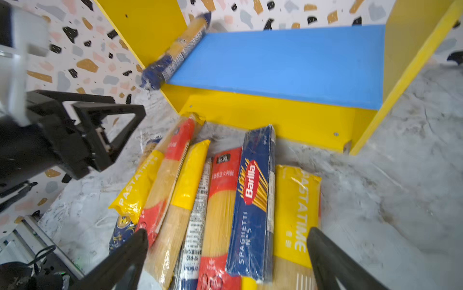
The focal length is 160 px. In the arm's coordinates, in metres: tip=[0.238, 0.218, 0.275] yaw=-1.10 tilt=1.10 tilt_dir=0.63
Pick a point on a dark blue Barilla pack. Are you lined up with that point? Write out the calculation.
Dark blue Barilla pack: pixel (252, 201)
Spot straight below the gripper: (261, 252)
Error right in the picture ≈ -0.007 m
Error up in the picture ≈ 0.071 m
Picture right, in the arm's axes = (cos(yaw), sin(yaw)) = (cos(-1.10), sin(-1.10)) = (0.454, -0.891)
Picture up, in the arm's axes = (-sin(yaw), cos(yaw)) = (0.891, 0.454)
Move = error right · picture right + error up · picture up = -0.007 · (0.454, -0.891) + 0.071 · (0.891, 0.454) = (0.060, 0.038) m
Target = tip + move = (0.238, 0.218) + (0.060, 0.038) = (0.298, 0.256) m
Length of the move = √(0.060² + 0.038²) = 0.071 m
Lined up (within 0.02 m)? 0.071 ≥ 0.02, so no
